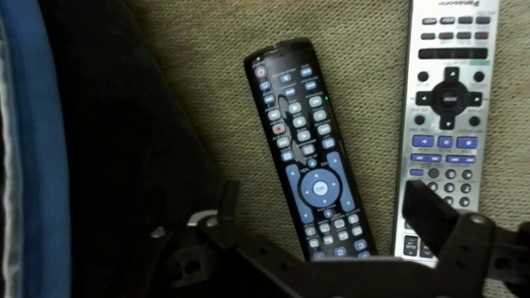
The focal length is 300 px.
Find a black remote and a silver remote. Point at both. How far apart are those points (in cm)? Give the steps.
Black remote: at (282, 67), depth ≈ 19.4 cm
Silver remote: at (453, 25), depth ≈ 18.6 cm
Offset across the image ≈ 10.7 cm
Depth offset = 19.4 − 18.6 = 0.8 cm
Distance = √(offset across the image² + depth offset²) = √(10.7² + 0.8²) = 10.7 cm
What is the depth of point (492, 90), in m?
0.205
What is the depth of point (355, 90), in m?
0.216
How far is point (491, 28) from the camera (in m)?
0.184
